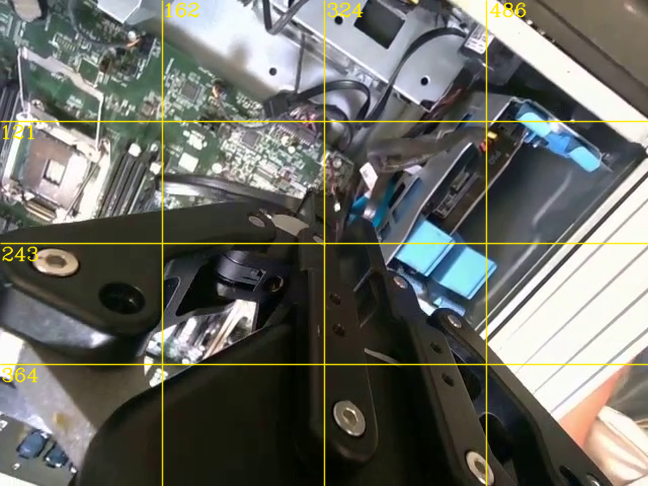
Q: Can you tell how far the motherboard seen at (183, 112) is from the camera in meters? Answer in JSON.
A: {"result_m": 0.322}
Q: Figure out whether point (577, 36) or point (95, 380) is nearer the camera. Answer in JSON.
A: {"result": "point (95, 380)"}
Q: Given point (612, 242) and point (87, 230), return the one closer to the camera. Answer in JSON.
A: {"result": "point (87, 230)"}
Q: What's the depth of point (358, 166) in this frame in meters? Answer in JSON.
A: {"result_m": 0.332}
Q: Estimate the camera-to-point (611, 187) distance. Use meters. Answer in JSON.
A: {"result_m": 0.197}
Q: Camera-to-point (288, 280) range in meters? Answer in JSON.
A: {"result_m": 0.112}
